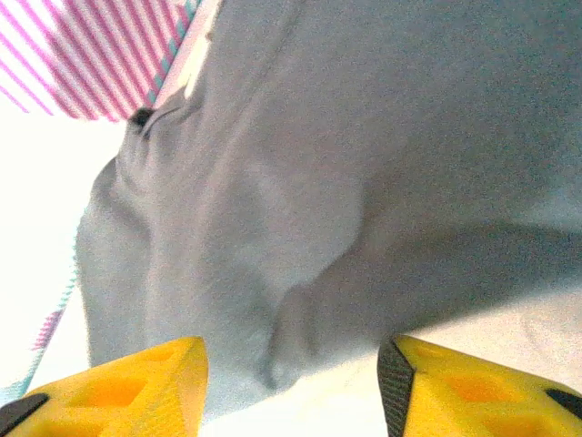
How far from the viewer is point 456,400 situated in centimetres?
6.1

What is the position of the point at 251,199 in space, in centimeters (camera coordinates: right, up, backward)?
(-1.5, 0.9, -15.7)

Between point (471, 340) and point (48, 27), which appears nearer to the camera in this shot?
point (471, 340)

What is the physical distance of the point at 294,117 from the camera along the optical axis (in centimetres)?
15.0

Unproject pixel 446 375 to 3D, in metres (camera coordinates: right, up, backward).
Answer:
(0.031, -0.031, -0.070)

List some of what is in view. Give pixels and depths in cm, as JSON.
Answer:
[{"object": "t-shirt", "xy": [300, 164], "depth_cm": 14.8}]

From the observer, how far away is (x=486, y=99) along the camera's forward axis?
115 millimetres

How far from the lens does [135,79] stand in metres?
0.23

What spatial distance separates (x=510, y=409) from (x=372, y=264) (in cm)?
7.9

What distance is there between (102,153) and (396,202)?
0.22 metres

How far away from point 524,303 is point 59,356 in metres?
0.42

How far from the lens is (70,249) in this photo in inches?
12.64

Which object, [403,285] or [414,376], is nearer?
[414,376]

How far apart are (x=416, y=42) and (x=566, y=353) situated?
0.12 m

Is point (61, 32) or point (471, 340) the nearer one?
point (471, 340)

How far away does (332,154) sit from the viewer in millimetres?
142

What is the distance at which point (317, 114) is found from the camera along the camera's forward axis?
0.474ft

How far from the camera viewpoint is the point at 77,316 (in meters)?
0.33
